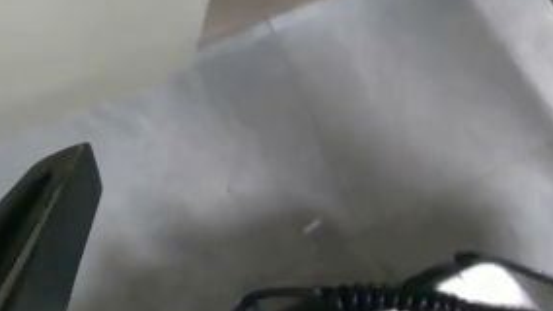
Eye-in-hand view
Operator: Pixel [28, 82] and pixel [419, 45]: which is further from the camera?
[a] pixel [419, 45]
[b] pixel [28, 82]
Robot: [a]
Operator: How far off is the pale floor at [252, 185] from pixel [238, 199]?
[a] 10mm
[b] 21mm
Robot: [b]
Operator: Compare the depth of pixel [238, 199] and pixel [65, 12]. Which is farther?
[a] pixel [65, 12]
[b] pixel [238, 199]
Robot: [b]
